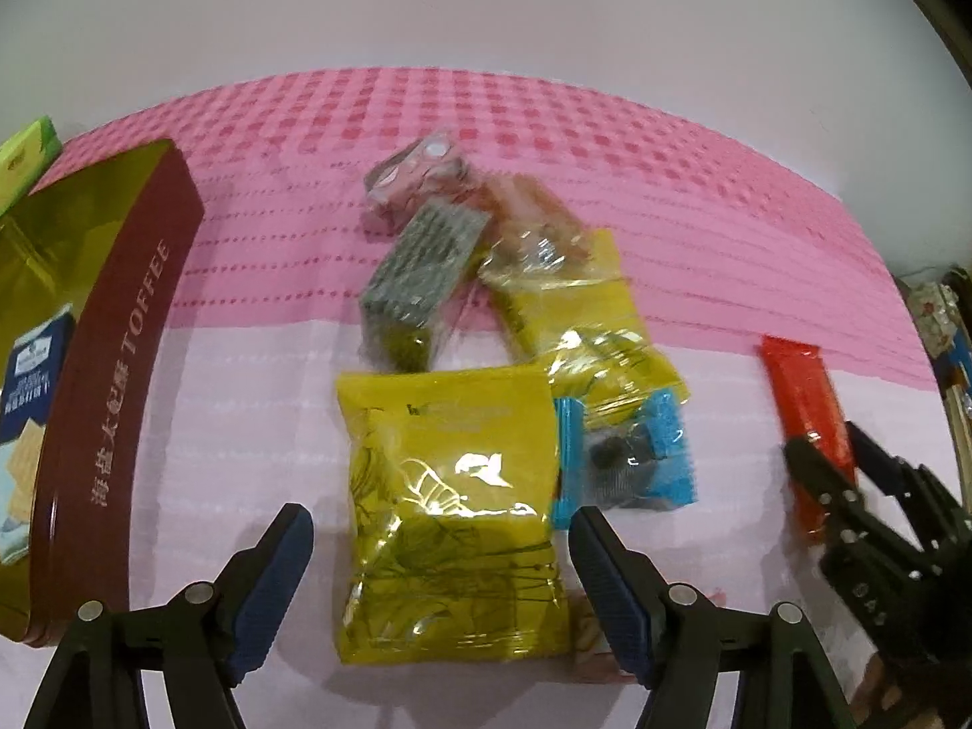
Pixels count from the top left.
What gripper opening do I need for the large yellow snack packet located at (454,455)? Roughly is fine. Roughly 2 inches
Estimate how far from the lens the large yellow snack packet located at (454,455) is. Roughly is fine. Roughly 5 inches
